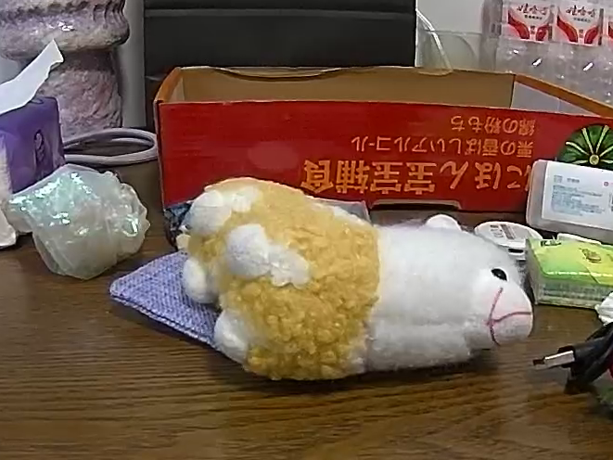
To tow the green tissue pack closer to the centre of the photo, which side of it should the rope be tied to, right or left?
Answer: Left.
Asked which side of the green tissue pack the yellow-and-white plush sheep is on, which answer would be a lie, left or right?
Answer: Right.
